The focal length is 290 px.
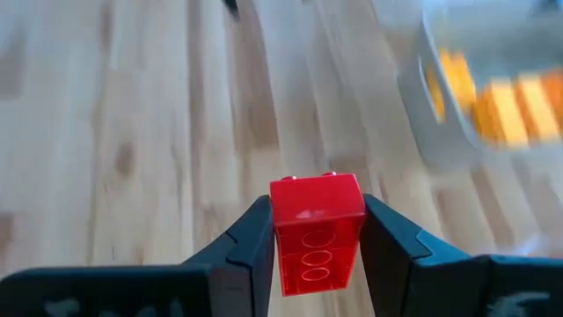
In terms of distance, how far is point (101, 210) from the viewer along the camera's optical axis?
260 mm

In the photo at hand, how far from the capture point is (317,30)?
13.10 inches

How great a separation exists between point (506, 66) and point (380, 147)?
176 millimetres

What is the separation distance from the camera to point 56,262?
0.804 ft

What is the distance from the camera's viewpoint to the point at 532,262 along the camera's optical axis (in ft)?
0.121

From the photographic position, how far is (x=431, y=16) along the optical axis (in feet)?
0.813

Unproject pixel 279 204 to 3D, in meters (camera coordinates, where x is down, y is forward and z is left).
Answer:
(0.015, 0.095, 0.003)

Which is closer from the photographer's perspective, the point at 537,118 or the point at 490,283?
the point at 490,283

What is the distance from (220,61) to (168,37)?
0.071 metres

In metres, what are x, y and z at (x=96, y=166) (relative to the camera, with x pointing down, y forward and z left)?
(0.007, 0.275, 0.185)

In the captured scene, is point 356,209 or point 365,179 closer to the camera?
point 356,209

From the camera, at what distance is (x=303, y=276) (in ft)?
0.377

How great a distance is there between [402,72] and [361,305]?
240 mm

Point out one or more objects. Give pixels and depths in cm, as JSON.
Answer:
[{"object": "red block", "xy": [317, 231], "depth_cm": 9.5}]

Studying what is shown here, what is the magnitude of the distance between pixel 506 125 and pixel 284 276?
251 millimetres

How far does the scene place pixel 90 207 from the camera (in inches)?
10.29

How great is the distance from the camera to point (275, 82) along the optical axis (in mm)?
308

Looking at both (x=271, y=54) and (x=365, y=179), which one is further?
(x=271, y=54)
